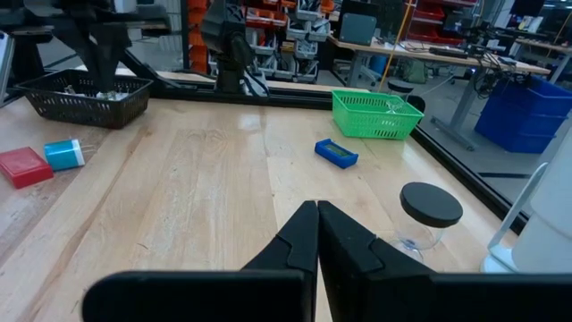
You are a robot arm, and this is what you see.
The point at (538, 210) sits 9 in from the camera.
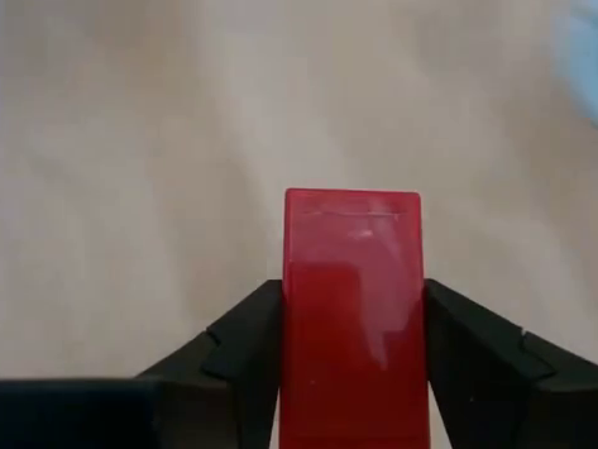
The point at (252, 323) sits 3 in from the camera.
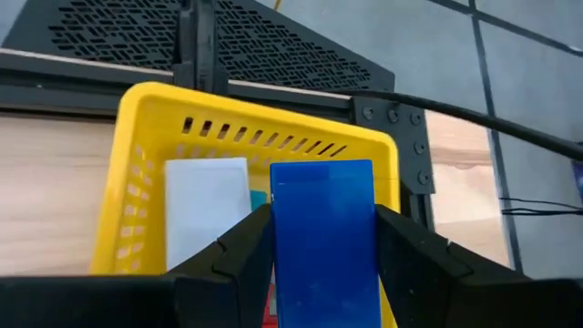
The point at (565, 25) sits 73 in from the camera.
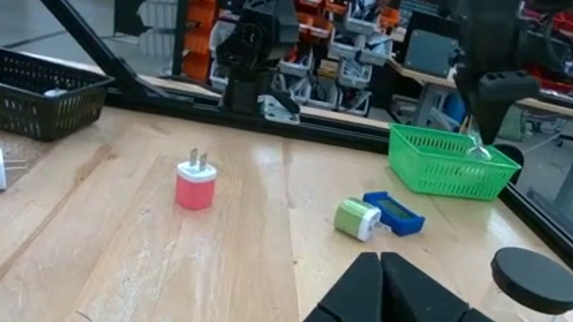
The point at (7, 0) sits 161 in from the camera.
